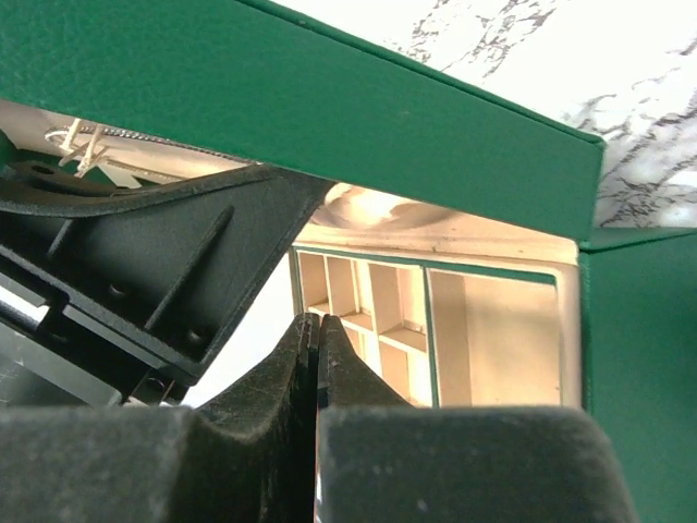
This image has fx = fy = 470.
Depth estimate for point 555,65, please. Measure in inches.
7.7
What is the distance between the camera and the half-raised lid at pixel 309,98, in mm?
88
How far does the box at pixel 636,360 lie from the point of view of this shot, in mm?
138
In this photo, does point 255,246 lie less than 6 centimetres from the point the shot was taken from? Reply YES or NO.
NO.
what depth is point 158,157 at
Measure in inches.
9.3
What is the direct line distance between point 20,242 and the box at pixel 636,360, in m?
0.188
